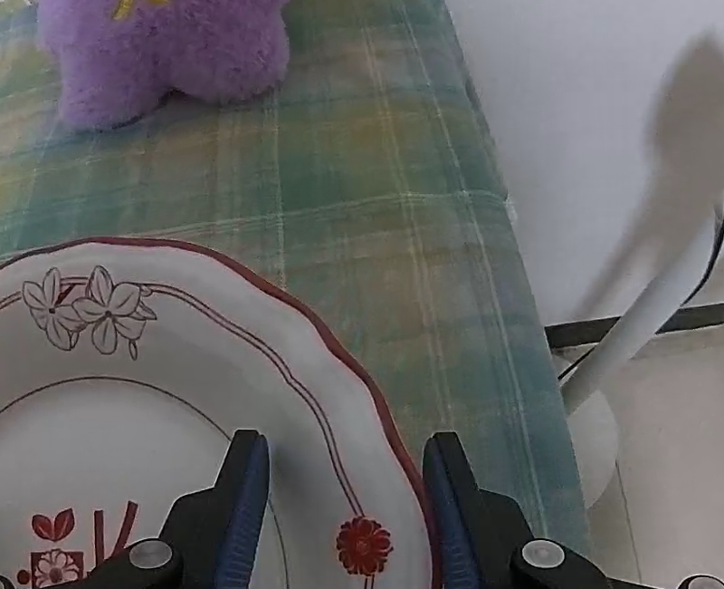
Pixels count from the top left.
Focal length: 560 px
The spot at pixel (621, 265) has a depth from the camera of 0.721 meters.
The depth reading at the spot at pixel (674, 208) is 0.619 meters.
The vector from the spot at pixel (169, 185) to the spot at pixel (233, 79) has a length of 0.058 meters.
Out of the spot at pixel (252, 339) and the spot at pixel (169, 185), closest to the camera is the spot at pixel (252, 339).
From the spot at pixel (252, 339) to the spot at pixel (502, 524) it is 0.069 meters.
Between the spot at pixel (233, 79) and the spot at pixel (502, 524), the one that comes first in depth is the spot at pixel (502, 524).
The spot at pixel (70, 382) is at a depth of 0.141 meters.
